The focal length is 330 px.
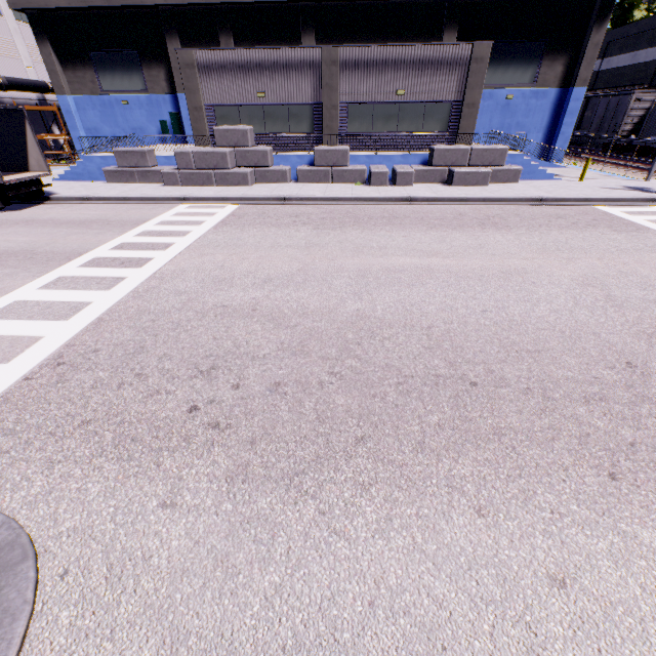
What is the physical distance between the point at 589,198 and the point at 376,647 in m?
19.1

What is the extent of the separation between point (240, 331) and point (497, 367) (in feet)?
15.2

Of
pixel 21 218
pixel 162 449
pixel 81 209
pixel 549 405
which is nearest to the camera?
pixel 162 449

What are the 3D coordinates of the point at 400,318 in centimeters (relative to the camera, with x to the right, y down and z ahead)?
(148, -20, 672)

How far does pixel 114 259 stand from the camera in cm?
968

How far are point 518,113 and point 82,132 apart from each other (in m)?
35.8

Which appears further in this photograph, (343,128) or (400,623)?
(343,128)

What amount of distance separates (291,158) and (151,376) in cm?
1766

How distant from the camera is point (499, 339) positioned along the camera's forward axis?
604cm

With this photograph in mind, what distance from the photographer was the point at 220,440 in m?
4.21

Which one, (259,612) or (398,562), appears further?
(398,562)

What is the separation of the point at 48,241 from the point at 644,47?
51.4m

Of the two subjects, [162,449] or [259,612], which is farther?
[162,449]

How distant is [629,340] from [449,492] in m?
5.04

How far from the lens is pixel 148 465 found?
3.91 meters

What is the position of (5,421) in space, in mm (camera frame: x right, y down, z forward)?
(-4426, 1288, 4504)

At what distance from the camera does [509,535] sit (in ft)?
10.6

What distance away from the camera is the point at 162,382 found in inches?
202

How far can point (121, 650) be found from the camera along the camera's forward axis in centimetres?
255

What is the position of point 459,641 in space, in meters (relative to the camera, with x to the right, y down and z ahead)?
(1.04, 2.46, 2.58)

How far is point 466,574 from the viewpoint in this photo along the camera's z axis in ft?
9.69

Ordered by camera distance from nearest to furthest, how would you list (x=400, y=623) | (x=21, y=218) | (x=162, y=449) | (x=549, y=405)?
(x=400, y=623)
(x=162, y=449)
(x=549, y=405)
(x=21, y=218)

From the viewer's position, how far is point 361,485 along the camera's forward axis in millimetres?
3678
